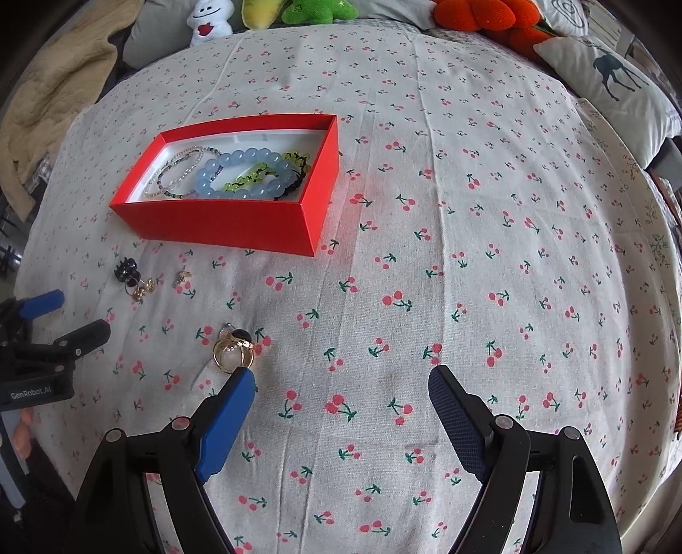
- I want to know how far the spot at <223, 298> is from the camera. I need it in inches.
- ~6.9 inches
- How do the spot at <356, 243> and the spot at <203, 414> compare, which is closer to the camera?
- the spot at <203, 414>
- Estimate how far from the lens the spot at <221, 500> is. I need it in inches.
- ~4.8 inches
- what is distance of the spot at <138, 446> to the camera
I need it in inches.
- ~2.1 inches
